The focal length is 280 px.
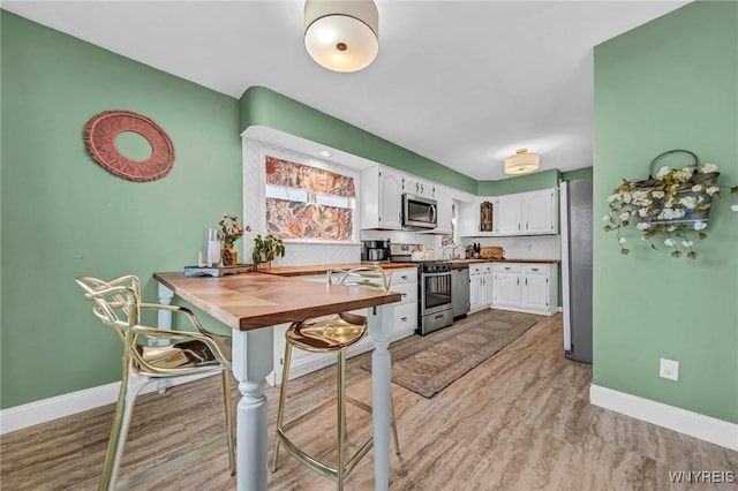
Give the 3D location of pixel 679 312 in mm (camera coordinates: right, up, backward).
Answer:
(1855, -403, -1654)

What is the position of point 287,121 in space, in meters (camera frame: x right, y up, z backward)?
(-0.75, 1.15, -2.57)

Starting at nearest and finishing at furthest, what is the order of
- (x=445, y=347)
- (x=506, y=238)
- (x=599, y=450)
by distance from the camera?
(x=599, y=450), (x=445, y=347), (x=506, y=238)

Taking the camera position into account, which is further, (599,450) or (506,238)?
(506,238)

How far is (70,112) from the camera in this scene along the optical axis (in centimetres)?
188

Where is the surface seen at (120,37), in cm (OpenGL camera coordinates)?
(-170, 143, -190)

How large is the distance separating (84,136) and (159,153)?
42 centimetres

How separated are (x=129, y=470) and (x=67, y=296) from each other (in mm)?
1255

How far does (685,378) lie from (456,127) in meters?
2.86

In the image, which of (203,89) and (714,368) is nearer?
(714,368)

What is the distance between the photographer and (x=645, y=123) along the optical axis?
176 cm

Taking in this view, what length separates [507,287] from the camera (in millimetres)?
4875

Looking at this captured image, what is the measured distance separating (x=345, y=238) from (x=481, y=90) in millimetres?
2157

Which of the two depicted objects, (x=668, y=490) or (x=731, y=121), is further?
(x=731, y=121)

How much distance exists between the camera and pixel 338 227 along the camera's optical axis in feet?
11.5

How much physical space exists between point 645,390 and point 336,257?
2.87 m

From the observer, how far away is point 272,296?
1.05 m

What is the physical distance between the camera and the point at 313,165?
126 inches

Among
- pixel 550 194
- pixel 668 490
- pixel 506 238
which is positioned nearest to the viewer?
pixel 668 490

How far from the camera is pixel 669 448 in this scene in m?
1.50

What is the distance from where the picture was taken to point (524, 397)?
2.04 metres

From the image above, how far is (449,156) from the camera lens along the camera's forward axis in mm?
4305

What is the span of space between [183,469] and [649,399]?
8.90 feet
